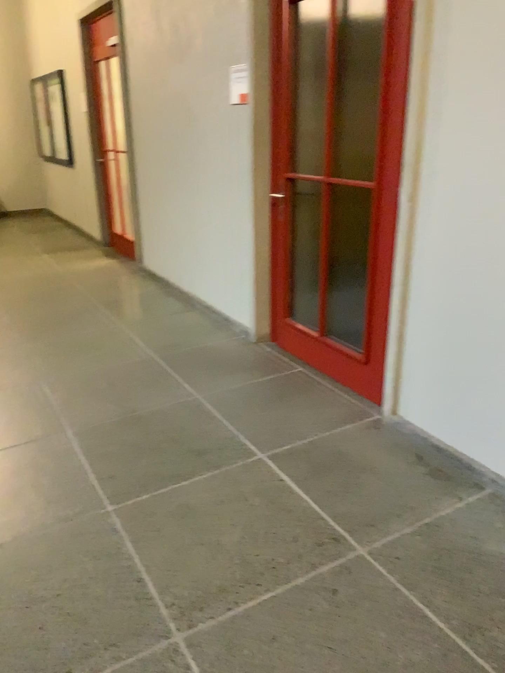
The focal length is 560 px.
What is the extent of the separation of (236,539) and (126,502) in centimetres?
49

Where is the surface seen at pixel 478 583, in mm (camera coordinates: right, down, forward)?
(727, 814, 1792)

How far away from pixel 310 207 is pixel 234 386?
114cm

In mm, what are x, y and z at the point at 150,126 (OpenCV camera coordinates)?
(-887, -1774, 4895)

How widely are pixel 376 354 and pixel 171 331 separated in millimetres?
1680

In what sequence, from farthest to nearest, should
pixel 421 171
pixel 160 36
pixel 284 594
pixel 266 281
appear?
pixel 160 36 → pixel 266 281 → pixel 421 171 → pixel 284 594

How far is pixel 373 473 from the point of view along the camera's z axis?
2.37 m

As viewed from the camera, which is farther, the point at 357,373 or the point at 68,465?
the point at 357,373

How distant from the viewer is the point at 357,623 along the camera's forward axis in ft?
5.44

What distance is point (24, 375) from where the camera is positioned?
333 centimetres

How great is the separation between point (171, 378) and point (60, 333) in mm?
1170

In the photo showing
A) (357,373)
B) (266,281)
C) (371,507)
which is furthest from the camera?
(266,281)

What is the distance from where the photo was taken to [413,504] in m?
2.16

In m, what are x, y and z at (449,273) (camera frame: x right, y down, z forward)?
(0.80, -0.23, 2.26)

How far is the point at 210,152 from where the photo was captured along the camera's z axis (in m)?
3.94

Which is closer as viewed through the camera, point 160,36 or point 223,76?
point 223,76

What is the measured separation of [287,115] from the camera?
3.20 m

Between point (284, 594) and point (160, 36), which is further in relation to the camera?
point (160, 36)

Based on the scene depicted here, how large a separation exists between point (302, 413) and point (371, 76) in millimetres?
2503

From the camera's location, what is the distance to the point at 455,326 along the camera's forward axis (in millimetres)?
2287

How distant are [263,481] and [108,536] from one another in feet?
2.15

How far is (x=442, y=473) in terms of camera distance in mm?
2359

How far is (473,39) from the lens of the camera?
78.1 inches
